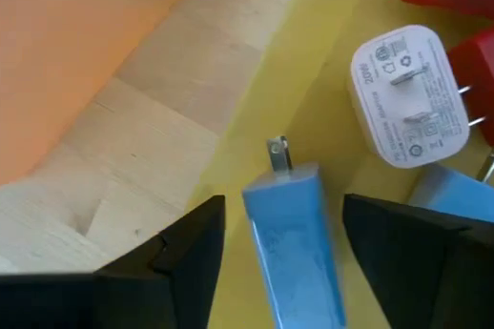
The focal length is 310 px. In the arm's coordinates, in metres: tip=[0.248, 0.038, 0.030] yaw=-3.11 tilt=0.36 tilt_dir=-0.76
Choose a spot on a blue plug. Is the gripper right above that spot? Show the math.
Blue plug: at (291, 236)
Where the gripper would land: (288, 208)
Gap right in the picture ≈ 0.002 m
Gap up in the picture ≈ -0.008 m
Picture right, in the arm's axes = (cos(yaw), sin(yaw)) = (cos(-3.11), sin(-3.11)) = (-1.000, -0.032)
Picture up, in the arm's axes = (-sin(yaw), cos(yaw)) = (0.032, -1.000)
Move = gap right × picture right + gap up × picture up = 0.002 × (-1.000, -0.032) + (-0.008) × (0.032, -1.000) = (-0.002, 0.008) m
Target = tip + move = (0.248, 0.038) + (-0.002, 0.008) = (0.246, 0.046) m
Distance to move = √((-0.002)² + 0.008²) = 0.008 m
Lined up (within 0.02 m)? 0.008 < 0.02, so yes
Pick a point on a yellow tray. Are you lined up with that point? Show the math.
Yellow tray: at (338, 110)
Where the gripper would land: (288, 208)
Gap right in the picture ≈ 0.015 m
Gap up in the picture ≈ 0.036 m
Picture right, in the arm's axes = (cos(yaw), sin(yaw)) = (cos(-3.11), sin(-3.11)) = (-1.000, -0.032)
Picture up, in the arm's axes = (-sin(yaw), cos(yaw)) = (0.032, -1.000)
Move = gap right × picture right + gap up × picture up = 0.015 × (-1.000, -0.032) + 0.036 × (0.032, -1.000) = (-0.014, -0.036) m
Target = tip + move = (0.248, 0.038) + (-0.014, -0.036) = (0.234, 0.002) m
Distance to move = √((-0.014)² + (-0.036)²) = 0.039 m
Lined up (within 0.02 m)? 0.039 ≥ 0.02, so no
